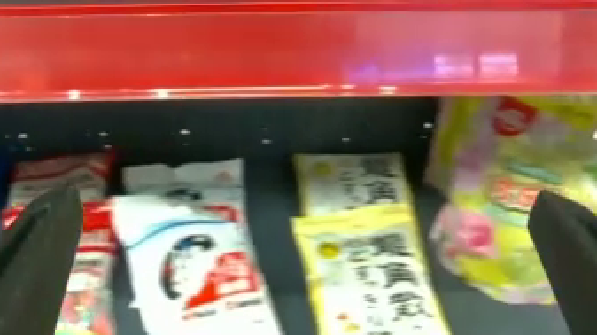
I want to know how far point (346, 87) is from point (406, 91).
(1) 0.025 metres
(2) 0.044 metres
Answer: (1) 0.025 metres
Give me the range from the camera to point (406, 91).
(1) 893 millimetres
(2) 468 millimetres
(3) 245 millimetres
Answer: (3) 245 millimetres
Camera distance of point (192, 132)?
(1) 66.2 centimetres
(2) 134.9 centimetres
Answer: (1) 66.2 centimetres
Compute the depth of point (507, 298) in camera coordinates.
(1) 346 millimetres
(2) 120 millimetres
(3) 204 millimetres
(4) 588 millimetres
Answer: (4) 588 millimetres
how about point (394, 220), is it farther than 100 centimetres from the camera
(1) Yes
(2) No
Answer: (2) No
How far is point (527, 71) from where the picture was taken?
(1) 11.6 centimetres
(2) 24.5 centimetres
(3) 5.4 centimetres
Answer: (2) 24.5 centimetres
